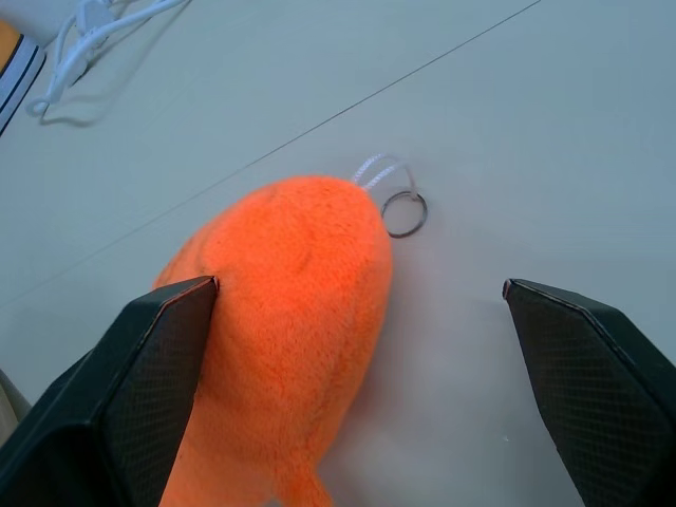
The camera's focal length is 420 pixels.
- Camera-to-pixel (324, 112) range?
- 191 mm.
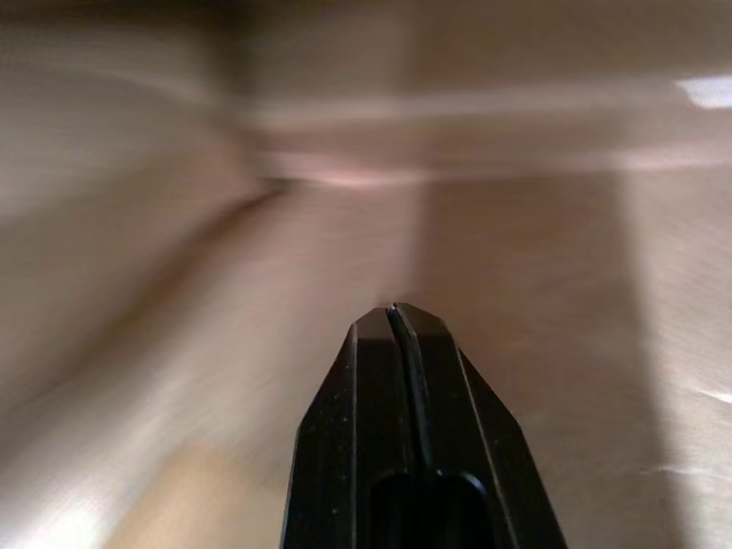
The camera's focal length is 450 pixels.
- Camera-to-pixel (703, 312) range?
- 89 mm.
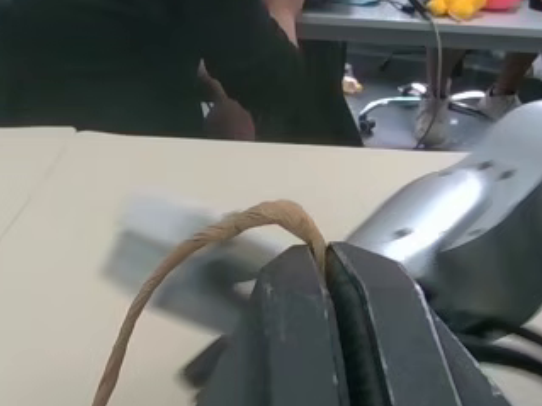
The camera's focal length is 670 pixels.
- Camera-to-pixel (388, 362) range?
- 67 mm.
